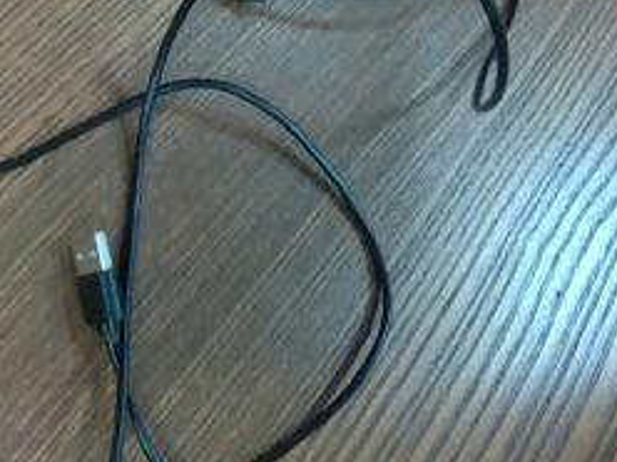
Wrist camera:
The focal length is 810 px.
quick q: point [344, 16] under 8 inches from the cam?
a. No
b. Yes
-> a
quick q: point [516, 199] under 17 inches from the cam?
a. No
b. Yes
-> b
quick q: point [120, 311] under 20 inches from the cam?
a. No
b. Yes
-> b
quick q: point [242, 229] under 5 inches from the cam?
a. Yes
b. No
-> b
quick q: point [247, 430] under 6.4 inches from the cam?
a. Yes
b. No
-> b
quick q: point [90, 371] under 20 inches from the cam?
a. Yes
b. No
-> a
